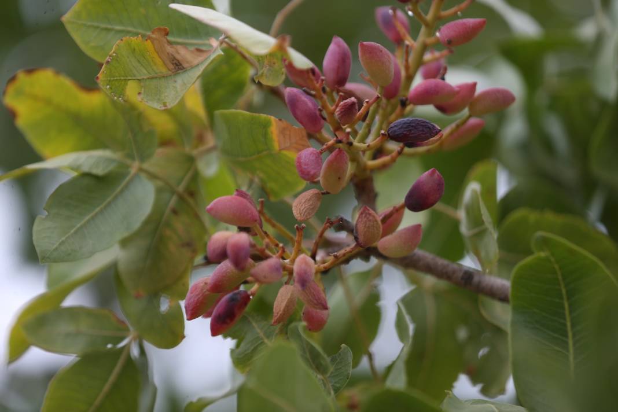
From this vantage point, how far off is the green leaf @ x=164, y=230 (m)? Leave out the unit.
0.401

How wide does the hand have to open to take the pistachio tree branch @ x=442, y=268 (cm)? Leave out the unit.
0.7

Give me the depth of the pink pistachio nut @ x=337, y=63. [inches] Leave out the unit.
13.8

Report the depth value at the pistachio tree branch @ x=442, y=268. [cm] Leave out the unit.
38.2

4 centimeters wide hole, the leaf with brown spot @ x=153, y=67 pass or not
Yep

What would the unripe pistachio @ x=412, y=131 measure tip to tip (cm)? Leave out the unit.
1.7

